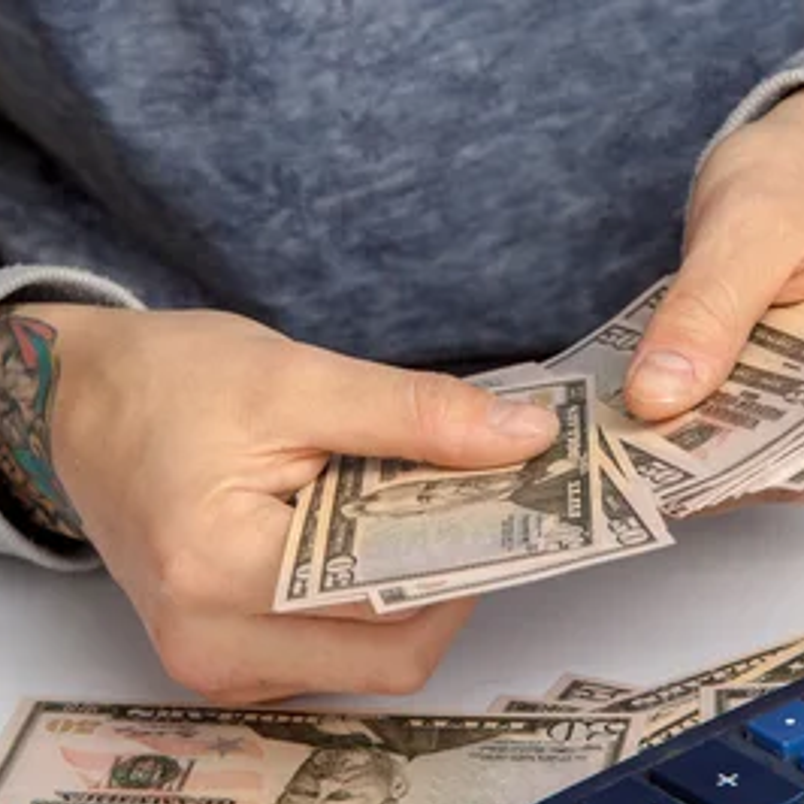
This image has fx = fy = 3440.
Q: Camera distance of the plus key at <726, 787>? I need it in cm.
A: 69.4
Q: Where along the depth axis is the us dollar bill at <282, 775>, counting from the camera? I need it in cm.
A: 76.3
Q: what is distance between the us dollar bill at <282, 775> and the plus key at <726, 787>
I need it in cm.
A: 11.8
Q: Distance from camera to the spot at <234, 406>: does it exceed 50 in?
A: No.
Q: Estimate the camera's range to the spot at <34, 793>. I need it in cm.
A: 76.0
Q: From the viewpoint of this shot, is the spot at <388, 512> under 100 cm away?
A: Yes.
